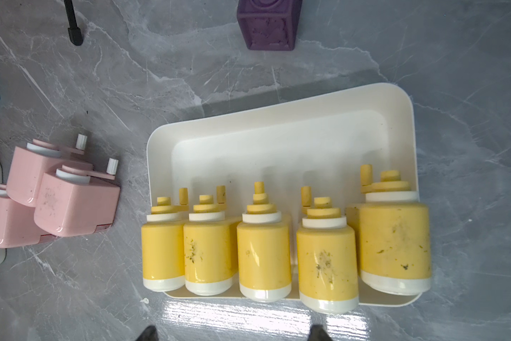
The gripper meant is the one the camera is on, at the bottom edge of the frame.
The gripper's remaining advance to be level with the purple cube is 21.8 cm.
With respect to the fingers, the purple cube is located on the right.
To bring the jaws onto the purple cube vertically in the wrist view, the gripper should travel 13.6 cm up.
